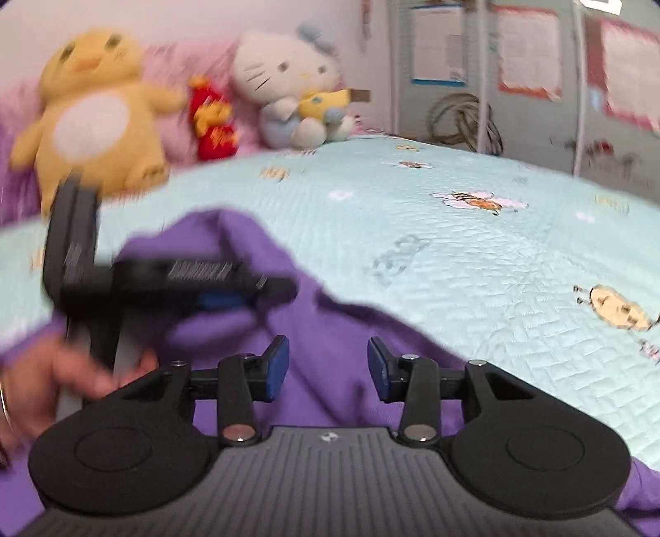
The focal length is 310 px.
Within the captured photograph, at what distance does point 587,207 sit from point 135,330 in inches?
31.12

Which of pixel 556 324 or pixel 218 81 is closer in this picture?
pixel 556 324

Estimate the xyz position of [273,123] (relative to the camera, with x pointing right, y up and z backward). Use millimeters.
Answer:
(-220, 562, -1076)

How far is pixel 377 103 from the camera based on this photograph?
1.98m

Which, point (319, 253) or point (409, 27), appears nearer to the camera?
point (319, 253)

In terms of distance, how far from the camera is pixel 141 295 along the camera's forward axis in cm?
15.2

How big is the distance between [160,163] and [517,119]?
194.7 centimetres

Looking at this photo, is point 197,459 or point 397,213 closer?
point 197,459

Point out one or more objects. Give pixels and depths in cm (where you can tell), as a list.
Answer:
- purple garment [330, 330]
- yellow chick [90, 119]: 54.8 cm
- white cat [288, 91]: 101.2 cm

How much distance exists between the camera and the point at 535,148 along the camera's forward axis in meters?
1.51

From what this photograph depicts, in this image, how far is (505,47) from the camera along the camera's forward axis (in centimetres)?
131.2

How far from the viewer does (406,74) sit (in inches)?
74.11

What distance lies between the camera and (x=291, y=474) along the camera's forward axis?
0.158 feet

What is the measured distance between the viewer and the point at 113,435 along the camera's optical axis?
0.158 ft

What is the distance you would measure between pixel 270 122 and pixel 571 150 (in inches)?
67.60

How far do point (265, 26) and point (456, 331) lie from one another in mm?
1646

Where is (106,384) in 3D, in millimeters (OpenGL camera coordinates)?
(-130, -67, -133)

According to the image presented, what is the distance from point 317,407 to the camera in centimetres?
14.4
